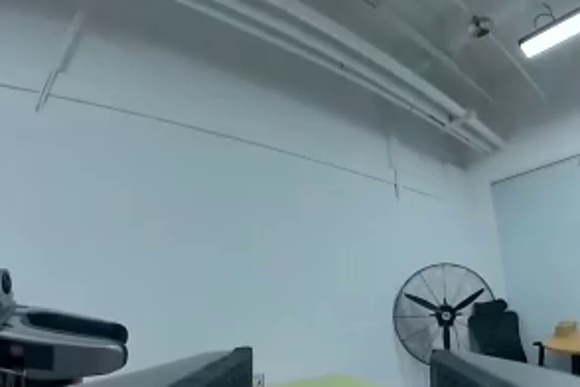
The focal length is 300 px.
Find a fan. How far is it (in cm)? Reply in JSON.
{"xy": [431, 303], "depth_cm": 224.3}
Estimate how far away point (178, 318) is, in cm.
133.8
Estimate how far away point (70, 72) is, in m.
1.251
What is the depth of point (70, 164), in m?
1.188
